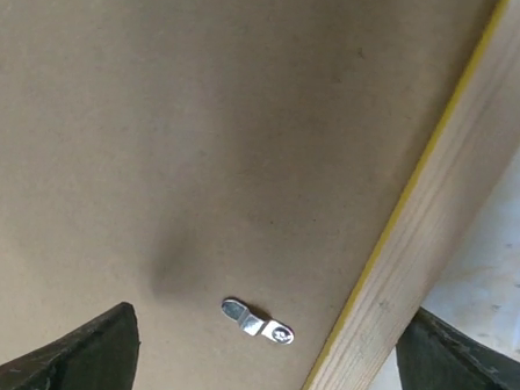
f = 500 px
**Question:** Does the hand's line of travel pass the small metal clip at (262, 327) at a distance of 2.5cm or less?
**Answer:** yes

